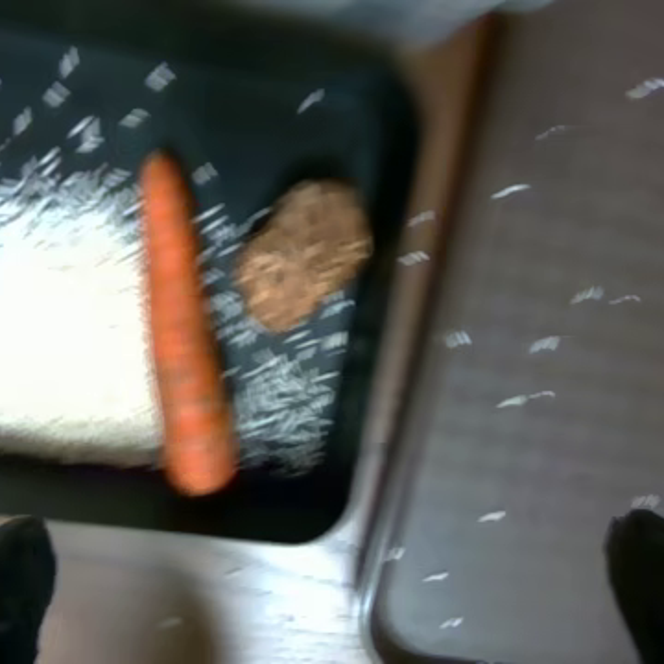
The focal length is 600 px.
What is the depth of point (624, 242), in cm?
26.6
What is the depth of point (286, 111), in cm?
24.0
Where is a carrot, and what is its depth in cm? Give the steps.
Pixel: (194, 406)
Edges: (169, 158), (204, 494)
Apparent size = √((204 - 169)² + (494 - 158)²) = 338 px
Actual size ≈ 13.4 cm
Distance = focal length · actual size / apparent size = 600 · 13.4 / 338 = 23.8 cm
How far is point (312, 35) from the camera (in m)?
0.230
